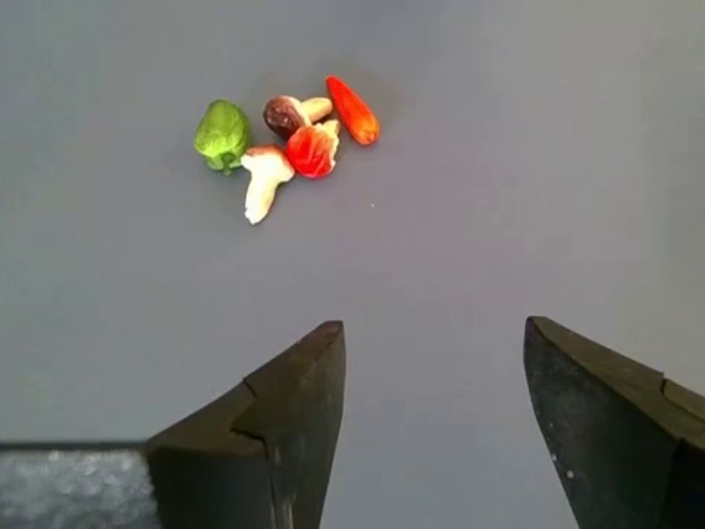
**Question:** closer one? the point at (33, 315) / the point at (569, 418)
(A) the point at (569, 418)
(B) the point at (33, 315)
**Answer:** (A) the point at (569, 418)

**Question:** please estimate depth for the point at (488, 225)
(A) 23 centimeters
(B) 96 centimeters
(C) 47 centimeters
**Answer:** (A) 23 centimeters

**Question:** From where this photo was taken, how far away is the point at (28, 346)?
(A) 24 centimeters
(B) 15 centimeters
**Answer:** (A) 24 centimeters

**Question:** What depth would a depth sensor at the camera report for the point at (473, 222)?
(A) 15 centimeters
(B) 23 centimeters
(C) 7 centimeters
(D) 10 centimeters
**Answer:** (B) 23 centimeters

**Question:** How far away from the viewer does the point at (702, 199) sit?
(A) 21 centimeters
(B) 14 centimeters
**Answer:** (A) 21 centimeters

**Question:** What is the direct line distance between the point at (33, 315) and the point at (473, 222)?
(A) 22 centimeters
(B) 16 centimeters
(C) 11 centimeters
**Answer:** (A) 22 centimeters

